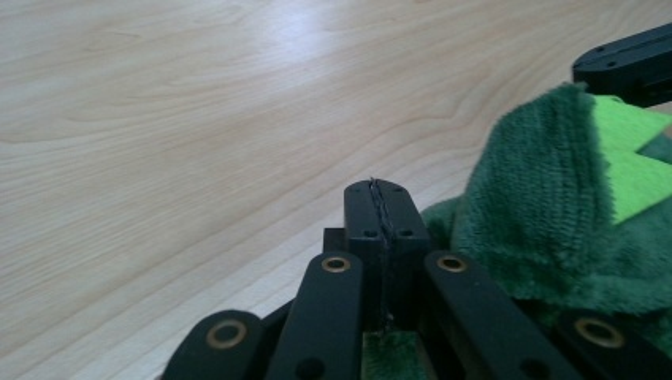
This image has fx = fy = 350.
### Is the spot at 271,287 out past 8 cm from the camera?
yes

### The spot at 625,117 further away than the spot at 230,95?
no

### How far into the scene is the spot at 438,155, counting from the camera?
20.3 cm

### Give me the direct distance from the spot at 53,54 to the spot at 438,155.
23.8 cm

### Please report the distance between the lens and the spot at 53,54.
20.5 cm

